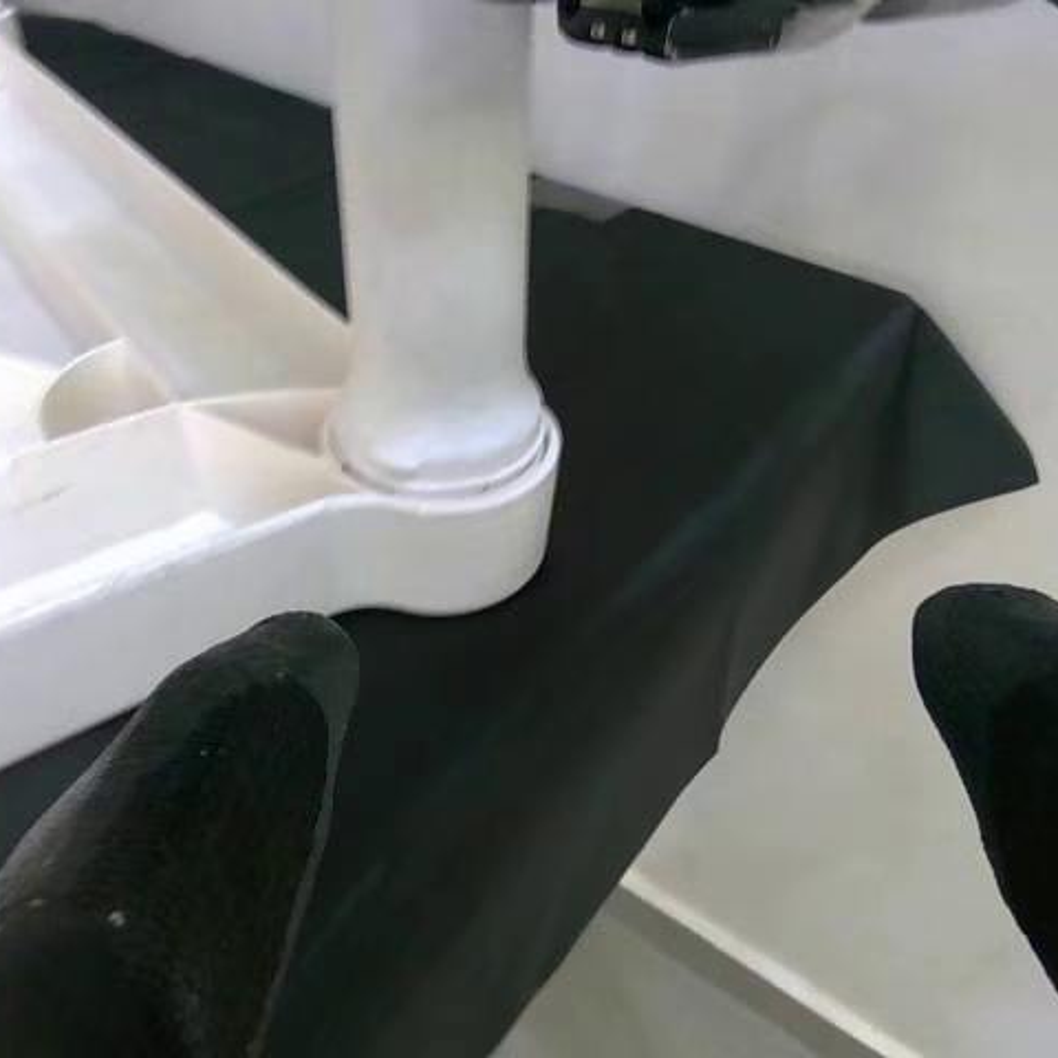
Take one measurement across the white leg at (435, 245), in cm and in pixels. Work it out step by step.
Physical size: about 4.5 cm
Endpoints: (344, 245), (525, 245)
Size in the image = 525 - 344 = 181 px
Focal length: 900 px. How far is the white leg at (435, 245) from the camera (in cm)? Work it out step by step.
Depth = focal length * physical size / size in the image = 900 * 4.5 / 181 = 22.4 cm
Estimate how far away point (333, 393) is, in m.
0.26
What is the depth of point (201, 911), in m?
0.06
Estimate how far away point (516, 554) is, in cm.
25.2
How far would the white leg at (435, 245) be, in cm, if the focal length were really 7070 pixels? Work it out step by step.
Depth = focal length * physical size / size in the image = 7070 * 4.5 / 181 = 175.8 cm
